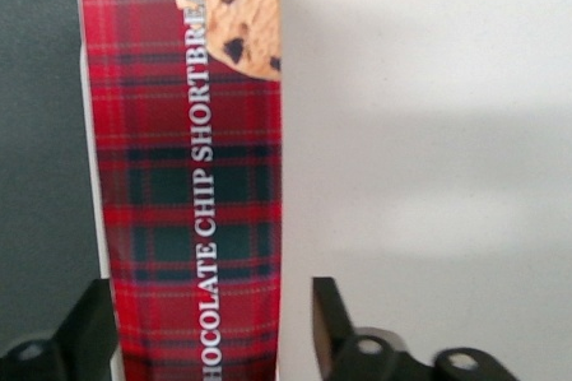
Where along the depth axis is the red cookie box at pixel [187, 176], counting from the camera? The camera is separated from the red cookie box by 12.6 cm.
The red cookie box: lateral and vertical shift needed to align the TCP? For a straight-on approach to the red cookie box, shift the end effector 0.3 cm left and 4.7 cm up.
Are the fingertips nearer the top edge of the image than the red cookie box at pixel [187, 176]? No.
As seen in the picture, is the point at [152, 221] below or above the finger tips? In the picture, the point at [152, 221] is above the finger tips.
